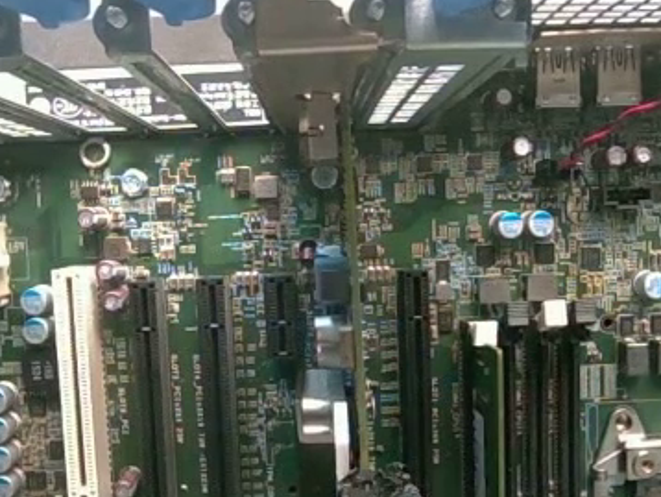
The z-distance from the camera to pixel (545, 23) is 18.6 cm.
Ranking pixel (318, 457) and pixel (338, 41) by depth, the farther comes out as pixel (318, 457).
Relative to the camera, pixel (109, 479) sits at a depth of 22.4 cm.
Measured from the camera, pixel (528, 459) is 22.7 cm away.
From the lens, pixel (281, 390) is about 22.8 cm away.
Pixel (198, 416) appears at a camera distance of 22.7 cm.
